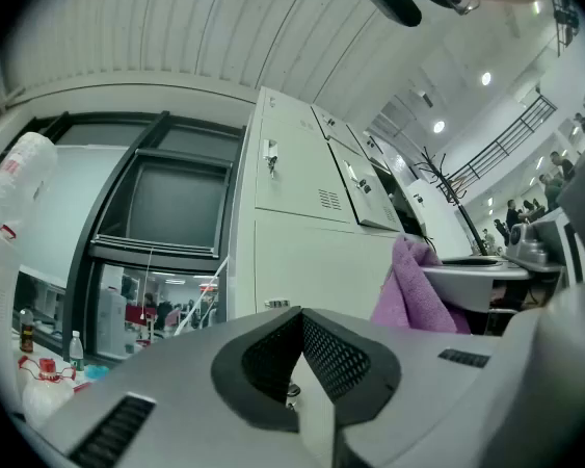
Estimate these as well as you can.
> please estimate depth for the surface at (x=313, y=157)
That's 49.8 centimetres.
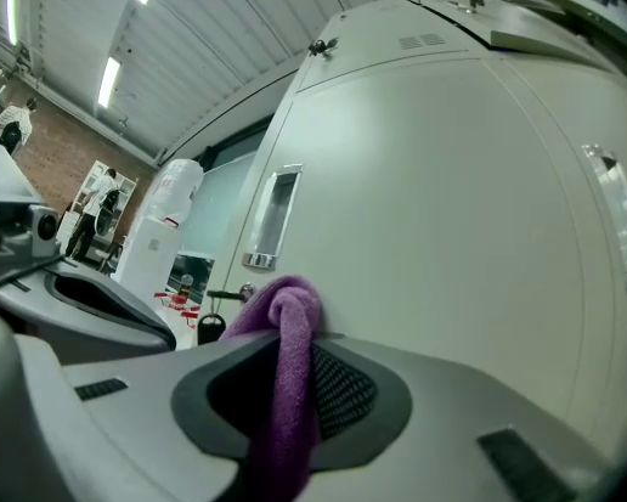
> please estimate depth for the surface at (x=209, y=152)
That's 243.8 centimetres.
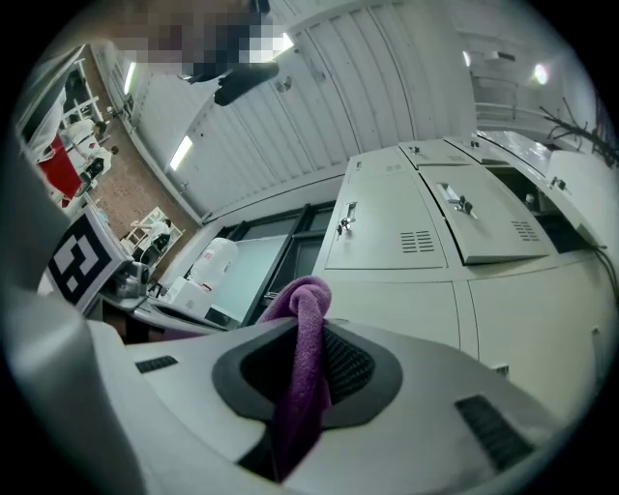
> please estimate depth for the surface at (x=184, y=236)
That's 328.2 centimetres.
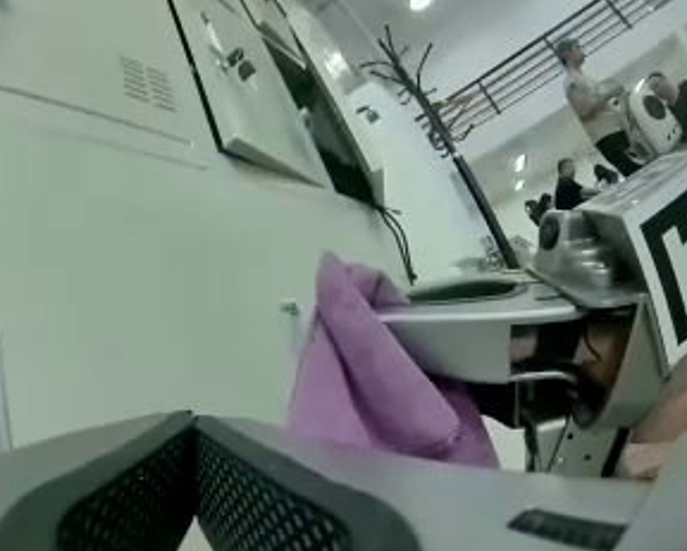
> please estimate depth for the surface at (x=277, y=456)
That's 8.7 centimetres.
